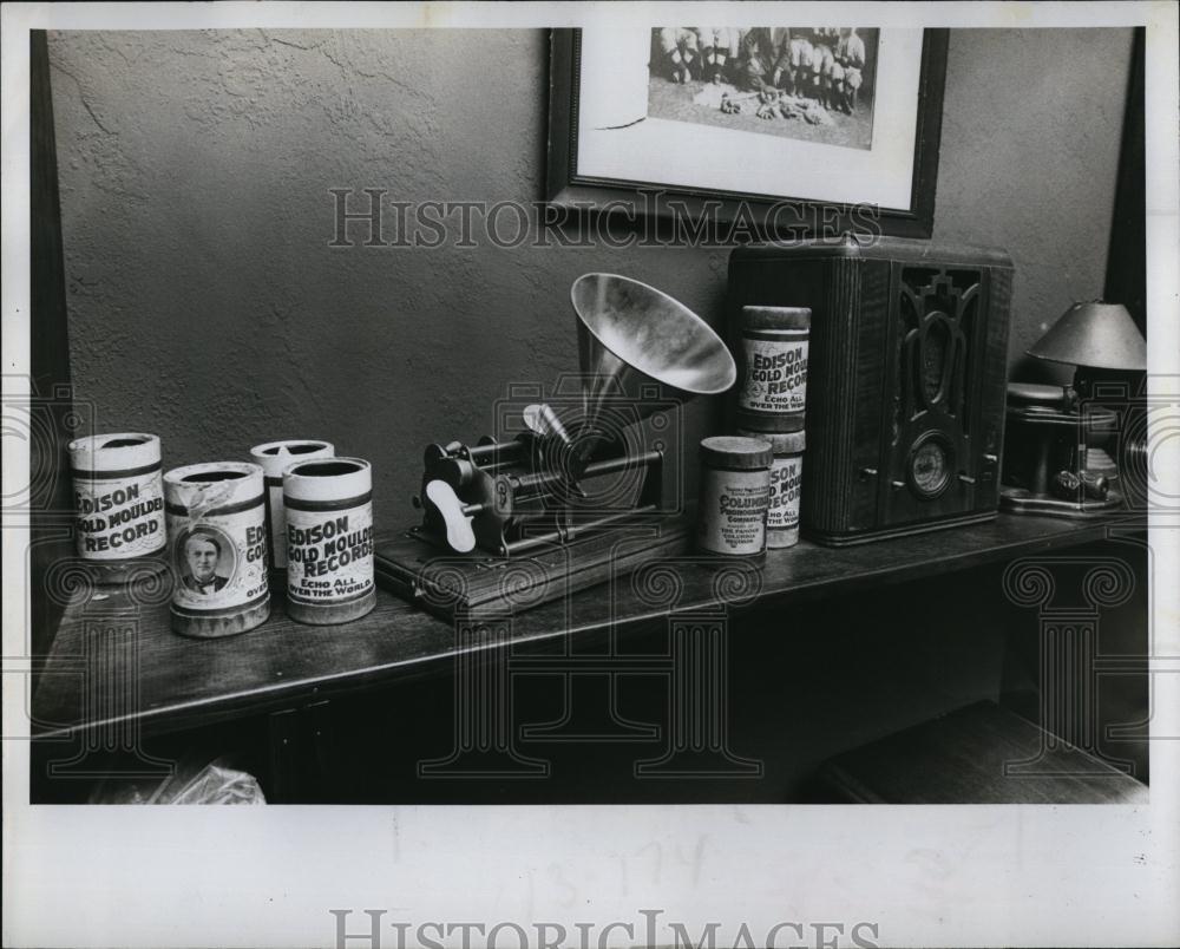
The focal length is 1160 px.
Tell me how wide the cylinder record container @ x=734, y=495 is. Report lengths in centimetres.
Around 6.9 centimetres across.

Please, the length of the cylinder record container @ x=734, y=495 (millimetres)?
About 117 millimetres.

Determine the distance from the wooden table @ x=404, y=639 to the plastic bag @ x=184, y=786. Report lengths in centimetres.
About 24.6 centimetres, straight-line.

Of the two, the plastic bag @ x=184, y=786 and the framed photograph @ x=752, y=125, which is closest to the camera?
the plastic bag

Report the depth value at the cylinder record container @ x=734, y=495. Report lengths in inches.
The camera is 45.5 inches from the cylinder record container @ x=734, y=495.

